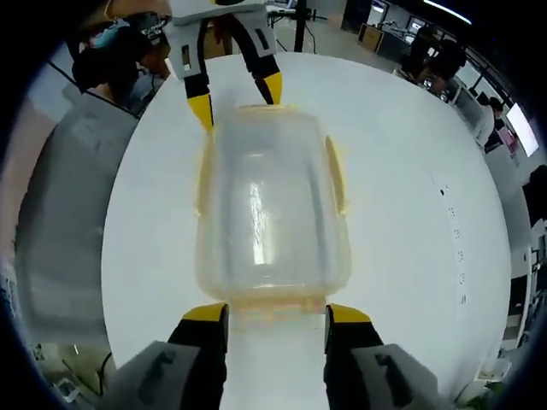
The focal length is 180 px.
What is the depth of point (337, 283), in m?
0.179
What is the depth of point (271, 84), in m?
0.164
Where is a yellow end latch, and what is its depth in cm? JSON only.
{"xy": [278, 301], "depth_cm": 17.1}
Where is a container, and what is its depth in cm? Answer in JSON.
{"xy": [269, 213], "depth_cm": 20.0}
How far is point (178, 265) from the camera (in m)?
0.178
